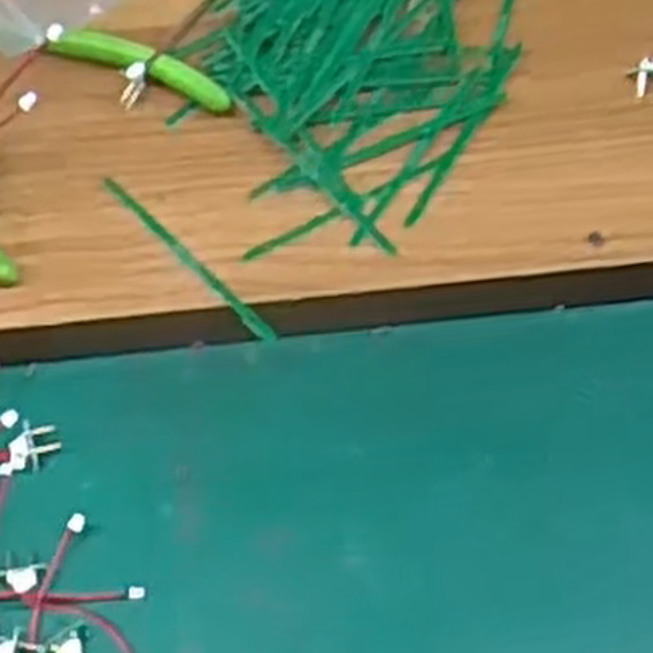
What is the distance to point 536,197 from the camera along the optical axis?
427mm

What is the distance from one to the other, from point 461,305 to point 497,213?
0.114 feet

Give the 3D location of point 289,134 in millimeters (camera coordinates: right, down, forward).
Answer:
(-13, -66, 431)

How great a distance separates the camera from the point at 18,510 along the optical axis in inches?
15.54

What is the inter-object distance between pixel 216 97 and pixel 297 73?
0.098 feet

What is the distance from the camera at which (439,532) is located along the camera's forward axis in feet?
1.314

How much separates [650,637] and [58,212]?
0.238 meters

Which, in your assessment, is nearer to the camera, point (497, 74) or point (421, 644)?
point (421, 644)

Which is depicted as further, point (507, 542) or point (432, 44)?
point (432, 44)

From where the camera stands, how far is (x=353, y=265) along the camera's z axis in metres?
0.412

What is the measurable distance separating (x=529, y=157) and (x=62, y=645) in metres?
0.226

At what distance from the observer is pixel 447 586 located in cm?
39.2

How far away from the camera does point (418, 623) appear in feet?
1.270

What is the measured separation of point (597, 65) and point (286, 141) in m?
0.118

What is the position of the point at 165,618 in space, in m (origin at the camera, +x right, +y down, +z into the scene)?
(-0.050, 0.091, 0.380)

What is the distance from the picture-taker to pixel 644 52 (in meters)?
0.454

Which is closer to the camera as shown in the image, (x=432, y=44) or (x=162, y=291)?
(x=162, y=291)

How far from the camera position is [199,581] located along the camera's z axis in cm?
38.8

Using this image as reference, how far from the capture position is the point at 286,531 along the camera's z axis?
0.400 m

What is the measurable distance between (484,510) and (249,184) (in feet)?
0.447

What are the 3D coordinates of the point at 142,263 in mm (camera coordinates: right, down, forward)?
(-62, -21, 414)
